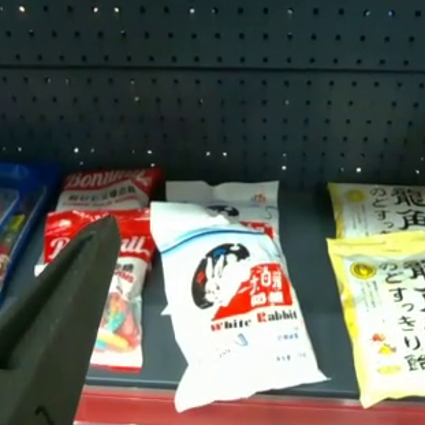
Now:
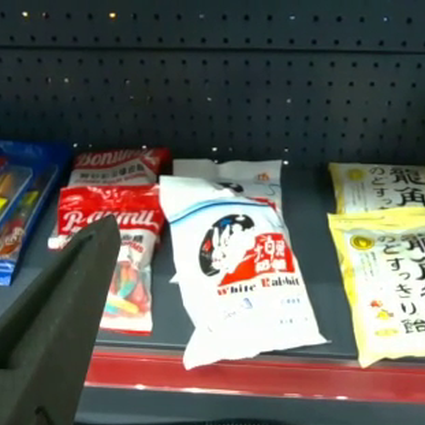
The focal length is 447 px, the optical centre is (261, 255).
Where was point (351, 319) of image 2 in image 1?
[352, 353]
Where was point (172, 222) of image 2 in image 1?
[163, 251]
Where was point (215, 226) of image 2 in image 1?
[208, 255]
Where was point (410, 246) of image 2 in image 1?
[413, 274]
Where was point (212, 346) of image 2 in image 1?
[206, 385]
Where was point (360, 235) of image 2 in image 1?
[360, 262]
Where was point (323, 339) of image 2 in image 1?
[322, 376]
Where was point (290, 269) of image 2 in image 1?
[287, 302]
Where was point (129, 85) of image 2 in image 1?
[119, 104]
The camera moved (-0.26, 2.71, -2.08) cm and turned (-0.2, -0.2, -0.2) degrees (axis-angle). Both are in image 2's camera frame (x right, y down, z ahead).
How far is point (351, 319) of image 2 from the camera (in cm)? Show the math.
In image 1: (352, 353)
Lens distortion: small
Without the rotation = (352, 353) rotated by (0.2, 0.2, 0.2) degrees = (353, 352)
Shift in y = 352 − 319 = 33 px
Pixels from centre = 352 − 255 = 97 px
Depth = (focal length × move down − pixels from centre × move ahead) / shift = (447 × 2.71 − 97 × (-2.08)) / 33 = (1211.37 − (-201.76)) / 33 = 1413.13 / 33 = 42.8 cm
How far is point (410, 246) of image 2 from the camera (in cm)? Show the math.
In image 1: (413, 274)
Lens distortion: small
Without the rotation = (413, 274) rotated by (0.2, 0.2, 0.2) degrees = (415, 273)
Shift in y = 273 − 246 = 27 px
Pixels from centre = 273 − 255 = 18 px
Depth = (focal length × move down − pixels from centre × move ahead) / shift = (447 × 2.71 − 18 × (-2.08)) / 27 = (1211.37 − (-37.44)) / 27 = 1248.81 / 27 = 46.3 cm
